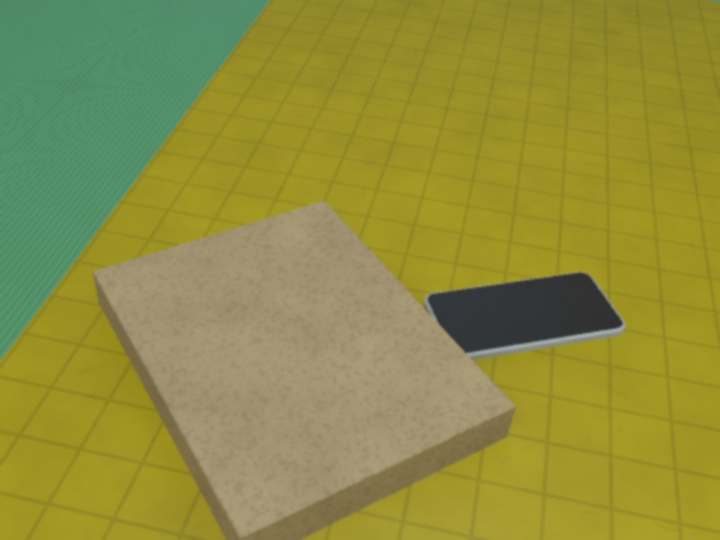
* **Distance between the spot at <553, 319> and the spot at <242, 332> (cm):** 24
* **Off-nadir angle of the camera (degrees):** 49
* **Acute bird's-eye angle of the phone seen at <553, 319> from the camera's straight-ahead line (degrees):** 72
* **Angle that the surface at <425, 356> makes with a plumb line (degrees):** 90
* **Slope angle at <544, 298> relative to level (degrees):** 0
